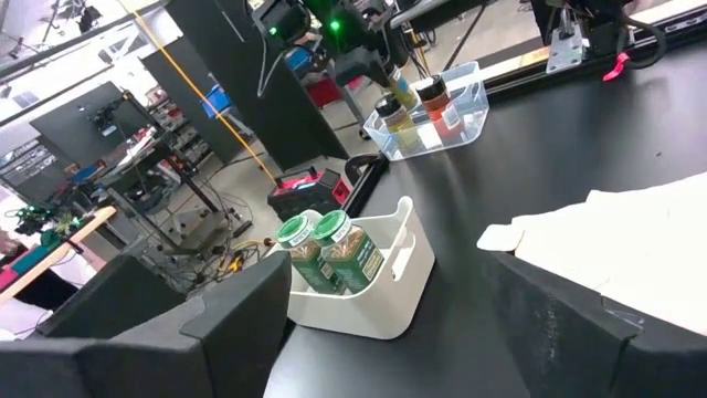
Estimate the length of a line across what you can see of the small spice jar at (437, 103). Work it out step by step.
Real size ≈ 11.5 cm
Edge pixels: (426, 78), (457, 143)
Size in the image = sqrt((457 - 426)^2 + (143 - 78)^2) = 72 px
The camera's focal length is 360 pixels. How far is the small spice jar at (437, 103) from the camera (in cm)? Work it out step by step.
Depth = focal length * real size / size in the image = 360 * 11.5 / 72 = 57.5 cm
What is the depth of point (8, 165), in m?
2.64
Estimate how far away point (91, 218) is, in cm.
242.0
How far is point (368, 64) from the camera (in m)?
0.53
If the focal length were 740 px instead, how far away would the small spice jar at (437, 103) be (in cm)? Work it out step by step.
Depth = focal length * real size / size in the image = 740 * 11.5 / 72 = 118.2 cm
